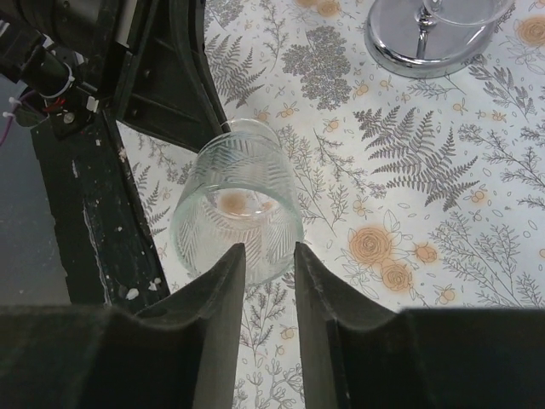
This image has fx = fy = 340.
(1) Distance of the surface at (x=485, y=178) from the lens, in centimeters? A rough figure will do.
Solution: 35
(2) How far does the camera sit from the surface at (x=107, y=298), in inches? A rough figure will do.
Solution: 16
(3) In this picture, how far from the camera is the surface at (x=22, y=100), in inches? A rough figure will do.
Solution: 22
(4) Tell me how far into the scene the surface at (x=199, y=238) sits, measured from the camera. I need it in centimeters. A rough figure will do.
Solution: 19
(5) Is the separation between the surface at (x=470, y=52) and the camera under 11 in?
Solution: no
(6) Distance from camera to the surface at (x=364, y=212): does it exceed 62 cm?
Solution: no
